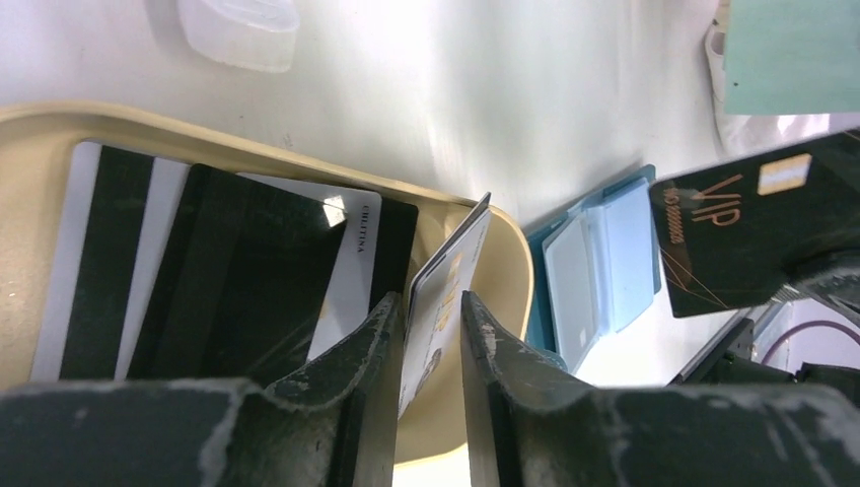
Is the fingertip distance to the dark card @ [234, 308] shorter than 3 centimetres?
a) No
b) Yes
a
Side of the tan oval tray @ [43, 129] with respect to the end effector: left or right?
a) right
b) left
b
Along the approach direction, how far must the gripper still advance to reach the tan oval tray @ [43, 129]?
1.2 centimetres
